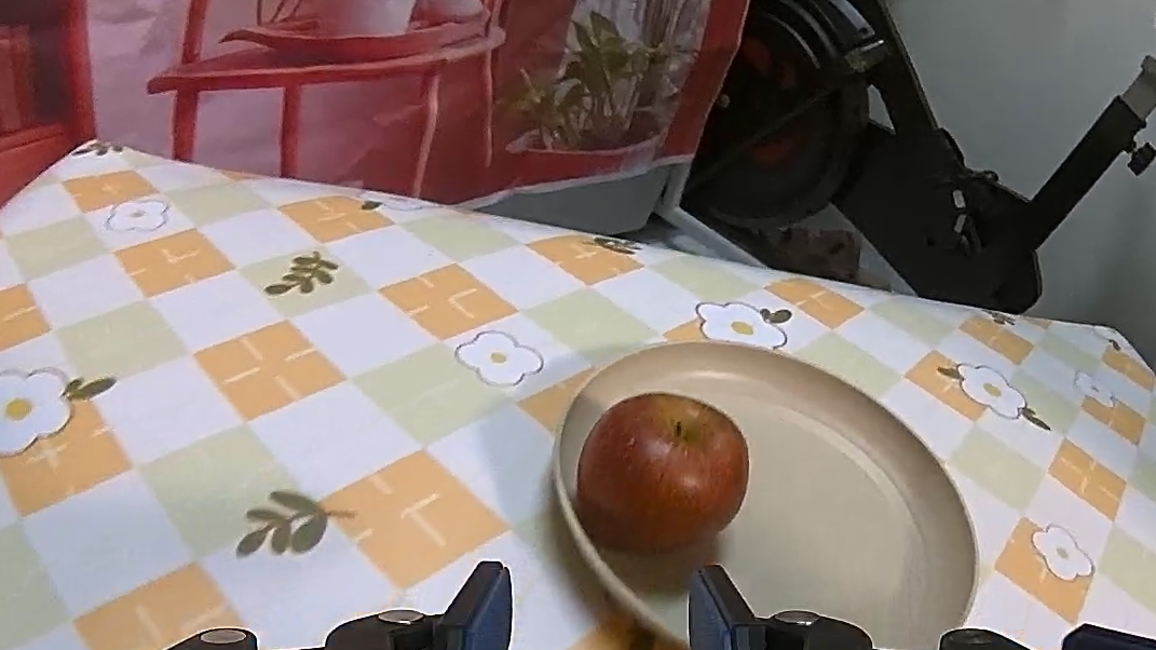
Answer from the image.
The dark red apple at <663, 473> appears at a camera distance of 287 millimetres.
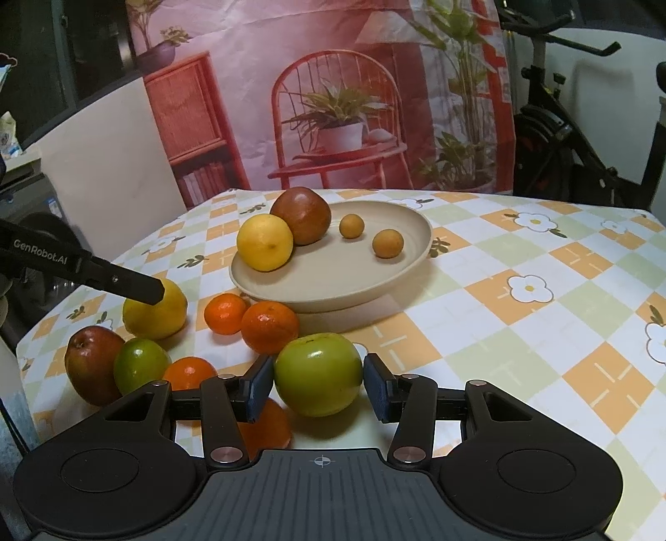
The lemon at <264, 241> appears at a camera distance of 281 millimetres.
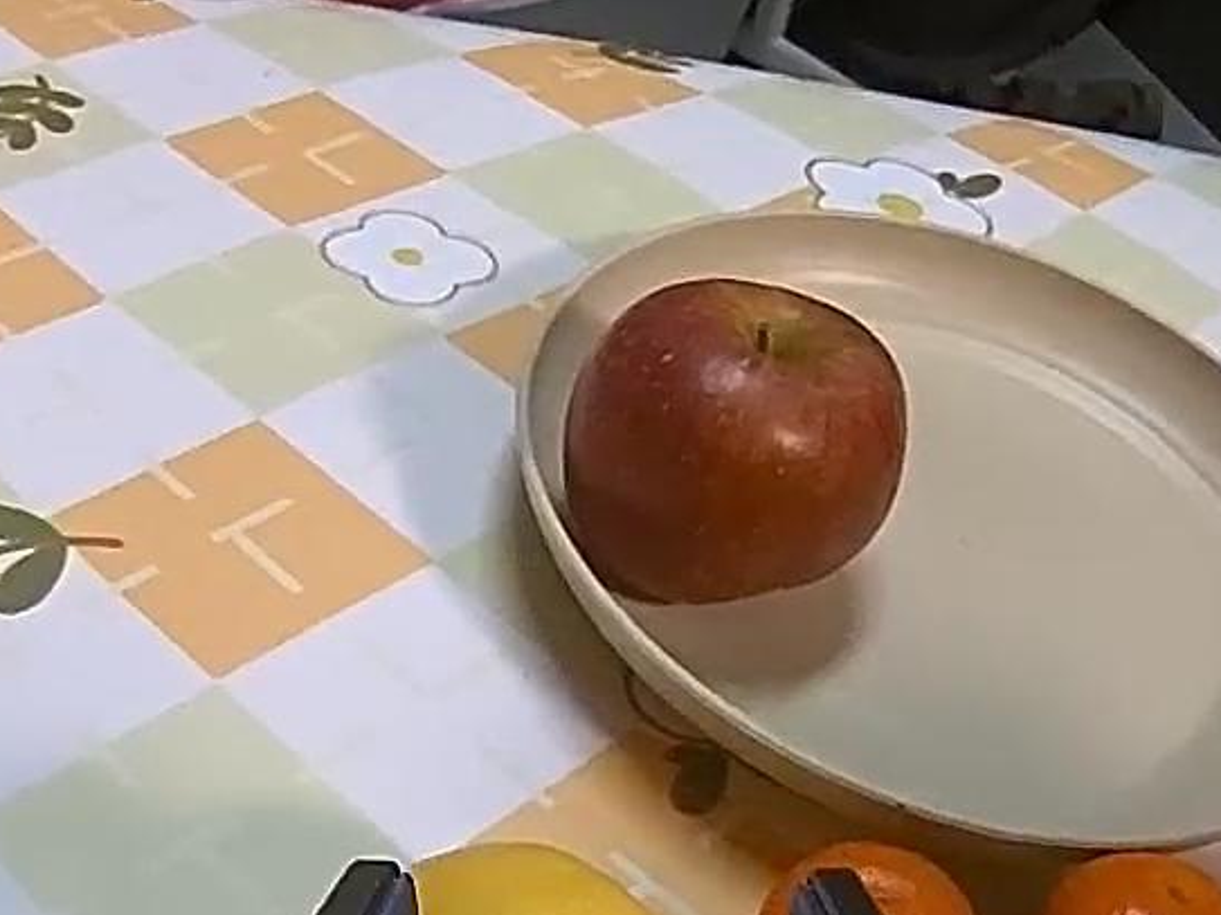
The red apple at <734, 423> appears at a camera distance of 299 millimetres.
